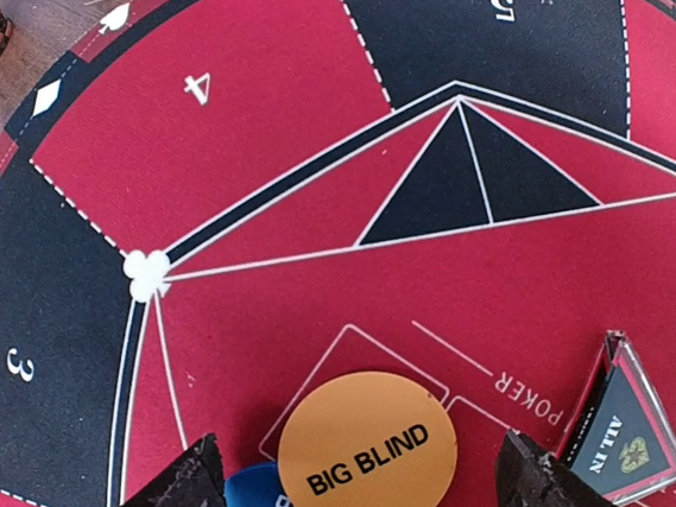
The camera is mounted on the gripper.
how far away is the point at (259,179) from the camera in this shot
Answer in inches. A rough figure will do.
5 inches, roughly.

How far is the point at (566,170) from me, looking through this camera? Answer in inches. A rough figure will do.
4 inches, roughly.

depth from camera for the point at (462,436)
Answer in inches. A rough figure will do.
The camera is 4 inches from the point at (462,436).

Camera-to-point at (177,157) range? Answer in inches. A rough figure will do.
It's 5 inches away.

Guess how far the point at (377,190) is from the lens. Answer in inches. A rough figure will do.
4 inches from the camera.

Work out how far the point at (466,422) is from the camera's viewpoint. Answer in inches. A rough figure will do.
Looks like 4 inches.

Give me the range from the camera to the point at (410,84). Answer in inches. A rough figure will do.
Roughly 5 inches from the viewpoint.

